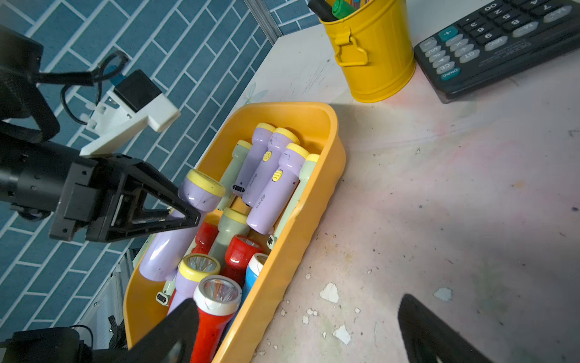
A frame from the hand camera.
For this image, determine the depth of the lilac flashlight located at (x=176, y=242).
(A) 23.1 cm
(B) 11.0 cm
(A)
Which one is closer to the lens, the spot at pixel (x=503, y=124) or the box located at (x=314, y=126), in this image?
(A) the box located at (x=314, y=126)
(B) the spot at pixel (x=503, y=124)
(B)
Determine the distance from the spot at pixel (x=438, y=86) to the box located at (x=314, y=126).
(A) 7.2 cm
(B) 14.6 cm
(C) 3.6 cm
(B)
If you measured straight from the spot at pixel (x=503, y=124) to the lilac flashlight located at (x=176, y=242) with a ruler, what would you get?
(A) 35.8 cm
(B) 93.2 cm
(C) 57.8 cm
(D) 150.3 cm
(A)
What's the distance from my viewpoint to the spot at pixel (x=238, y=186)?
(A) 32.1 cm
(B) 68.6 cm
(A)
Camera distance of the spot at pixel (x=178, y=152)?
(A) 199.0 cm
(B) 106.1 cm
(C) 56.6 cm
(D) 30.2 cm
(C)
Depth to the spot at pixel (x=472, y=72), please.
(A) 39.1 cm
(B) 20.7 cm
(B)
